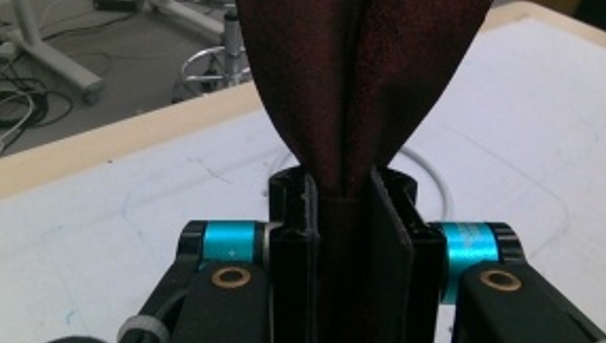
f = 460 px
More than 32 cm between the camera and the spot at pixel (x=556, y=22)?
Yep
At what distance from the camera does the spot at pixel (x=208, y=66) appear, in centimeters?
167.4 cm
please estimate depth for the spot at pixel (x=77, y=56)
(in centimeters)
178.1 cm
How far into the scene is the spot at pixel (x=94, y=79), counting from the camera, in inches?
60.2 in
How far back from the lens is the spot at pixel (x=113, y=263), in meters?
0.273 m
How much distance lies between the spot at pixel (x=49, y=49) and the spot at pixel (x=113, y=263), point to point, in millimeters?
1661 mm
